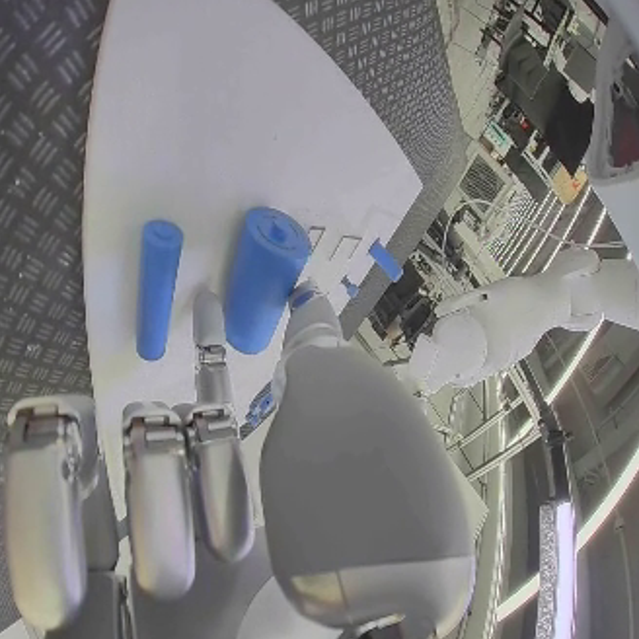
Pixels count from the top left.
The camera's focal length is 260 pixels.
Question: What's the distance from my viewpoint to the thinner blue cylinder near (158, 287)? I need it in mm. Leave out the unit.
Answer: 81

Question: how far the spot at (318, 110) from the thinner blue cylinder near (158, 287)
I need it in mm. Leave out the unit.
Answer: 99

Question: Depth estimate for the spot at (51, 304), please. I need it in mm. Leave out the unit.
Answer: 61

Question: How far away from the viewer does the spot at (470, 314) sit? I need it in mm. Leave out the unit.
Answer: 394

